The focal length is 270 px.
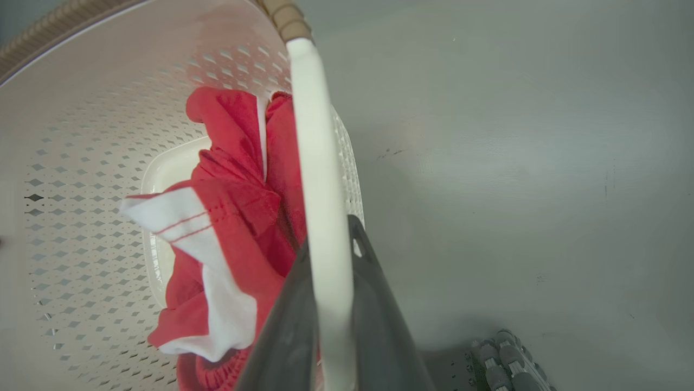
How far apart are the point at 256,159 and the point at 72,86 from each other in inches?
5.24

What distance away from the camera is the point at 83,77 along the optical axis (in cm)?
15.9

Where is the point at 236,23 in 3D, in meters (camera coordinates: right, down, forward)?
(-0.056, -0.100, 0.136)

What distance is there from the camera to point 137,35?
141 mm

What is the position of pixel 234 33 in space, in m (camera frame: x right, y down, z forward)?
(-0.060, -0.099, 0.142)

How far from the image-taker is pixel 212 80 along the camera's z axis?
0.180 meters

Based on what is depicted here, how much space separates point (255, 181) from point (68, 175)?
0.180m

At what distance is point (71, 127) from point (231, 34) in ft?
0.498

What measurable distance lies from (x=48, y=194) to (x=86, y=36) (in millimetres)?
135

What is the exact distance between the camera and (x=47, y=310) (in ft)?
0.638

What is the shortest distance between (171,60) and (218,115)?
5.4cm

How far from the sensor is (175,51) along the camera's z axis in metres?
0.155

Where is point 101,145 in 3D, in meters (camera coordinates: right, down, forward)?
(-0.202, -0.059, 0.215)

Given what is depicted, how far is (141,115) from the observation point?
0.679 feet

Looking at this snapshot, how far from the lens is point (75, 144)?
200 mm

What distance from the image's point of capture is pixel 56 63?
0.468 feet

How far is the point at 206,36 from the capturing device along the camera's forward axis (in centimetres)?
14.4
